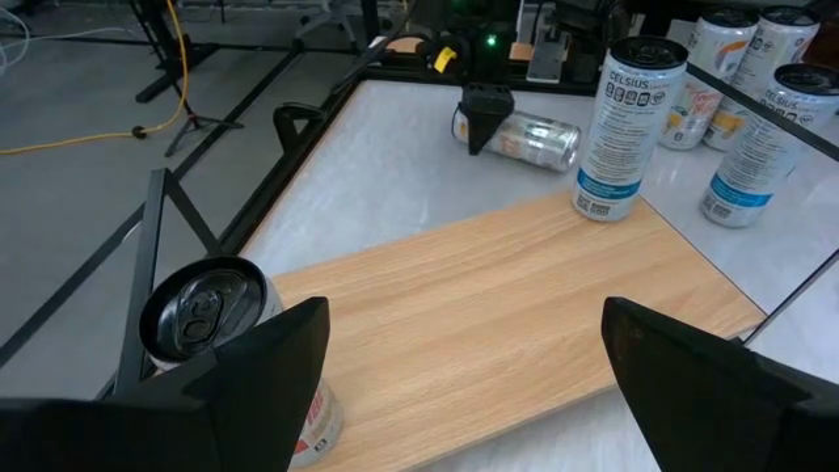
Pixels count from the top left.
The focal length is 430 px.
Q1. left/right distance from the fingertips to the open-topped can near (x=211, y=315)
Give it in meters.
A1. Estimate: 0.102 m to the left.

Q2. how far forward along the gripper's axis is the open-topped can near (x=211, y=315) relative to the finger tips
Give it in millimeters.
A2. Roughly 64 mm.

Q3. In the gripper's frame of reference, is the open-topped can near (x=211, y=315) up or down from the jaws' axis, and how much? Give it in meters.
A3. You'd move 0.037 m down.

